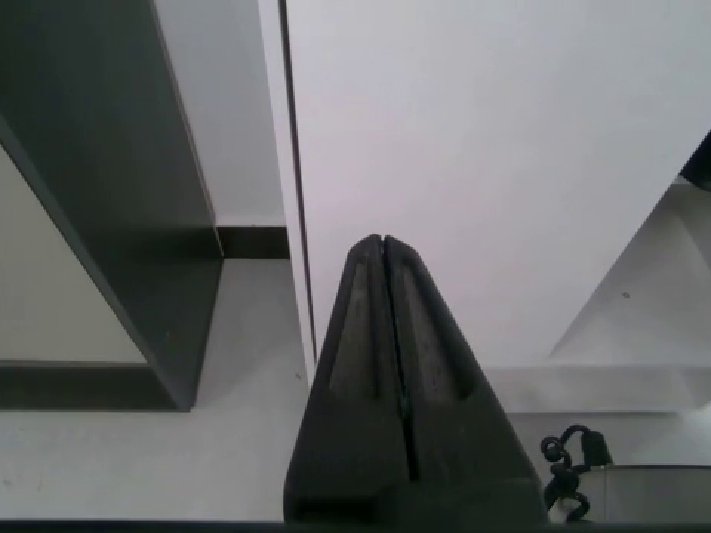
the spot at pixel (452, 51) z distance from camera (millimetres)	287
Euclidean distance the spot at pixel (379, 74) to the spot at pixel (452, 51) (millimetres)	45
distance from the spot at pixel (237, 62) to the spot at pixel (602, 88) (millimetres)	426
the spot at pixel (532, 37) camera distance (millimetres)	281
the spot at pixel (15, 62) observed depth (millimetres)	320
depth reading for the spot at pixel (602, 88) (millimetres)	306
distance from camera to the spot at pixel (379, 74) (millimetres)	298
